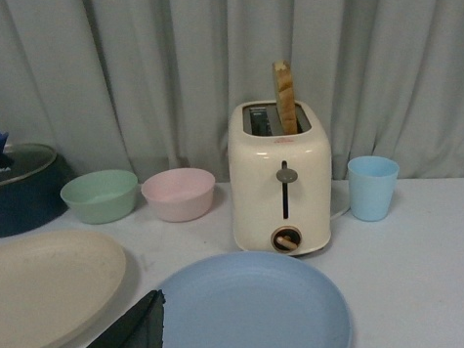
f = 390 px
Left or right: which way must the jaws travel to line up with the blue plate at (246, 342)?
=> left
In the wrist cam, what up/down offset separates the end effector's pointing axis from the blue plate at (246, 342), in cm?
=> 25.5 cm down
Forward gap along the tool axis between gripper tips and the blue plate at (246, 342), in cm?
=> 20.1 cm
